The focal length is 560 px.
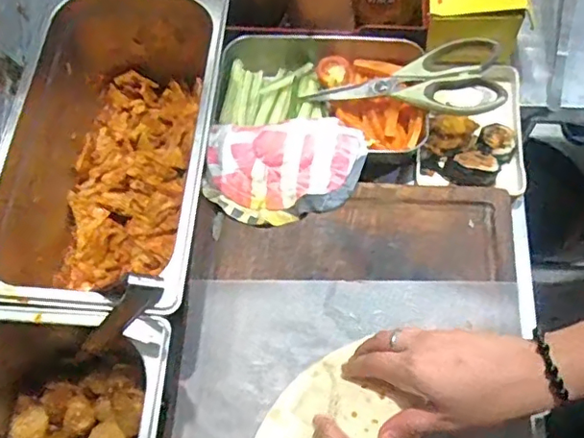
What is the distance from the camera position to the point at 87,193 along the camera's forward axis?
577 millimetres

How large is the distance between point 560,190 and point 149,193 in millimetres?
1010

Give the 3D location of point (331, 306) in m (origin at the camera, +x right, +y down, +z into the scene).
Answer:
(0.036, 0.080, 0.512)

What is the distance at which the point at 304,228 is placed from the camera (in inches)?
21.41

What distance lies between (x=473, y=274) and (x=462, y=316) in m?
0.040

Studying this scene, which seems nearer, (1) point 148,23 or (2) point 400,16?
(1) point 148,23

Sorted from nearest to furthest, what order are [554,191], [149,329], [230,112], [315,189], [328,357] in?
1. [149,329]
2. [328,357]
3. [315,189]
4. [230,112]
5. [554,191]

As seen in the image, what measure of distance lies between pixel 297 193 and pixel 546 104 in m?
0.315

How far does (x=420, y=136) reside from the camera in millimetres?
591

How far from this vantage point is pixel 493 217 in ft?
1.774

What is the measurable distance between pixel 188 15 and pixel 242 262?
0.248 metres

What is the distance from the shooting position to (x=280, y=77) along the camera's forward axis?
2.093ft

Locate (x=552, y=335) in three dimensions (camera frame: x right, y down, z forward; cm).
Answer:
(17.1, 7.6, 36.7)

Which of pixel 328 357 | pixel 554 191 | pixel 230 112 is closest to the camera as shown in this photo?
pixel 328 357

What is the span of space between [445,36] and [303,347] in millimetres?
362

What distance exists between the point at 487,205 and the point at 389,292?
13.2 centimetres

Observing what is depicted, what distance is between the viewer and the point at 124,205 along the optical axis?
0.577m

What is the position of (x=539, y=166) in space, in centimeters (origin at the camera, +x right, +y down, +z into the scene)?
(55.3, -11.7, 125.6)

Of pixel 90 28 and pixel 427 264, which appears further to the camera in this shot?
pixel 90 28

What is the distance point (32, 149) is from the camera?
1.687 feet

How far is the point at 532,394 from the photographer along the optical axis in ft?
1.178

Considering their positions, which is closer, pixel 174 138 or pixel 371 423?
pixel 371 423

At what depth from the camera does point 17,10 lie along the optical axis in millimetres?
490
